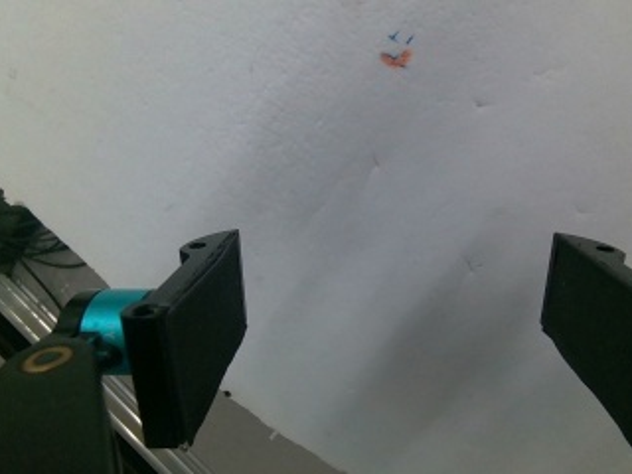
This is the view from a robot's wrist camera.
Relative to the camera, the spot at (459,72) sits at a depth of 12.4 cm.
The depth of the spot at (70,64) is 17.0 cm.
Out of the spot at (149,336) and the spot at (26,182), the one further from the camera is the spot at (26,182).
